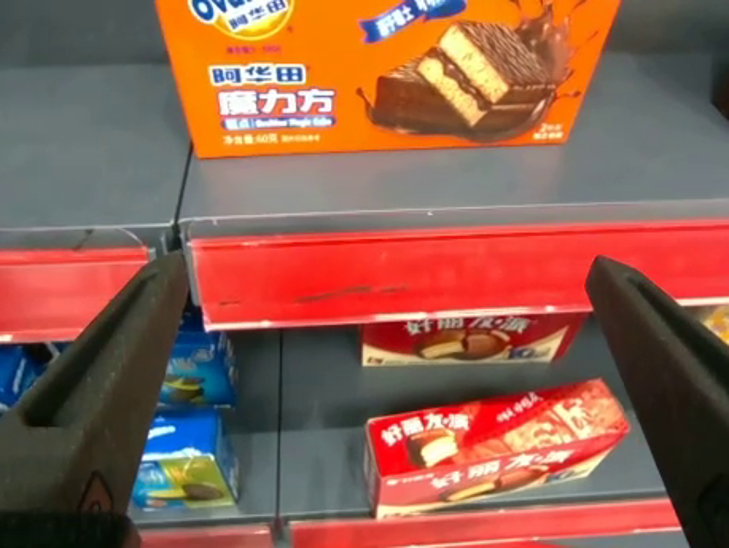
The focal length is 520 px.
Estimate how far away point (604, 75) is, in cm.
28.8
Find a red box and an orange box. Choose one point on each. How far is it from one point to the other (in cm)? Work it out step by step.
Red box: pixel (471, 451), depth ≈ 44.7 cm
Orange box: pixel (312, 77), depth ≈ 21.1 cm
Offset in the image plane ≈ 25.6 cm
Depth offset = 44.7 - 21.1 = 23.6 cm
Distance = √(offset in the image plane² + depth offset²) = √(25.6² + 23.6²) = 34.8 cm
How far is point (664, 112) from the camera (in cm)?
26.7
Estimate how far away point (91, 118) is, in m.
0.26
